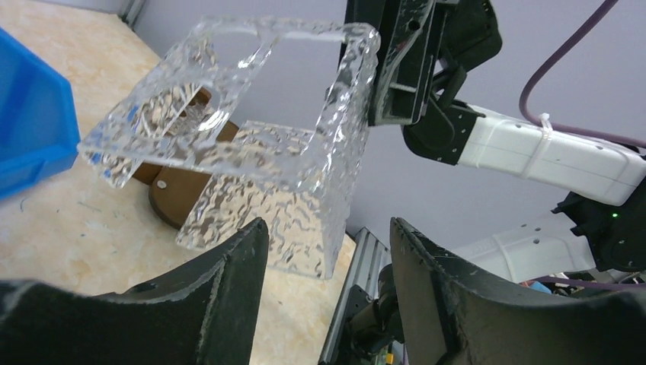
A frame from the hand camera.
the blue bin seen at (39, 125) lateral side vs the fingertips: Left.
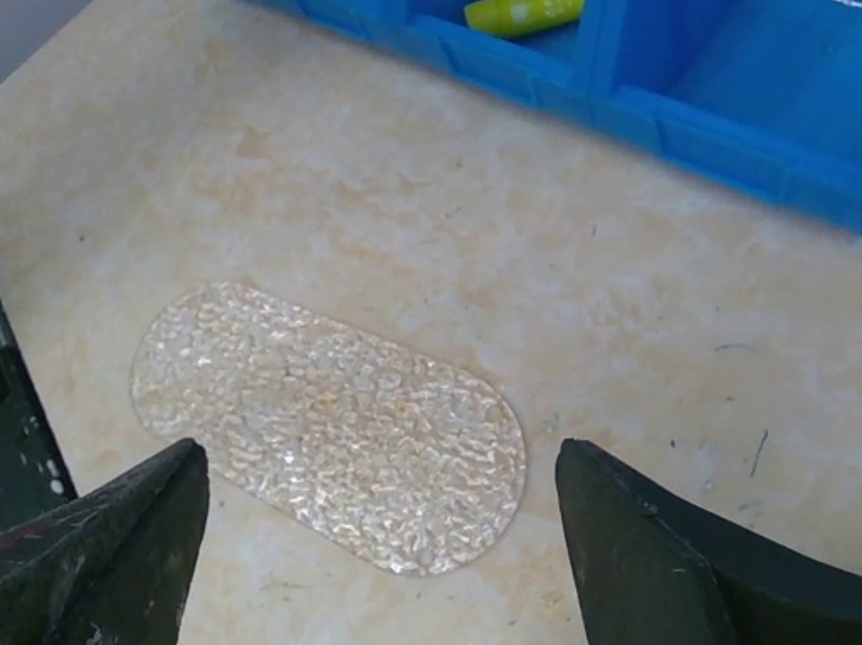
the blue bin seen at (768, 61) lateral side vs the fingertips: Right.
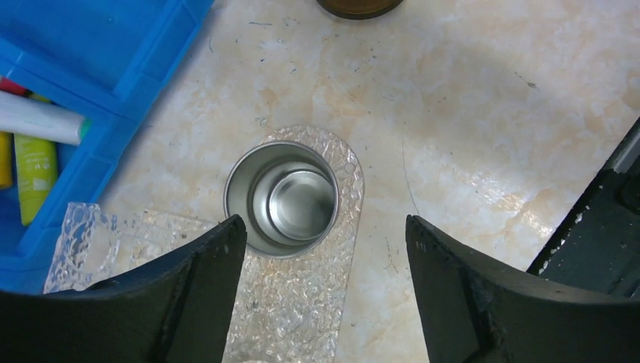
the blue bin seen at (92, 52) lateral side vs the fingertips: Left.
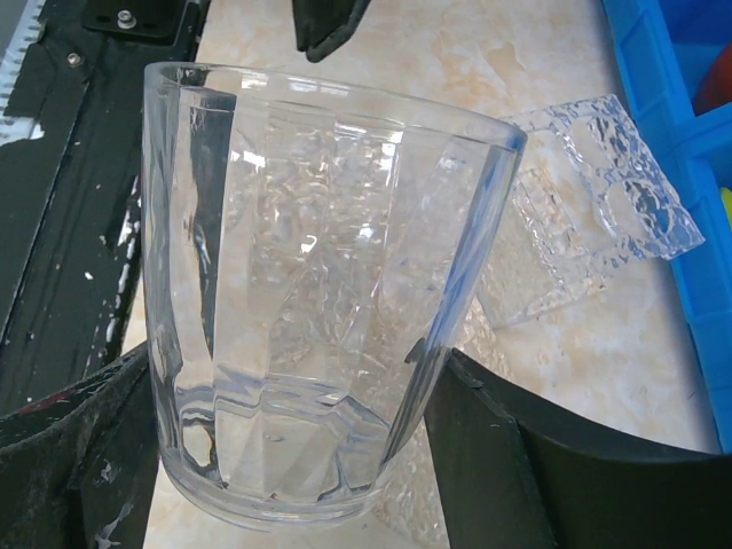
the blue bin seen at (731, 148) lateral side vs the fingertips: Right.
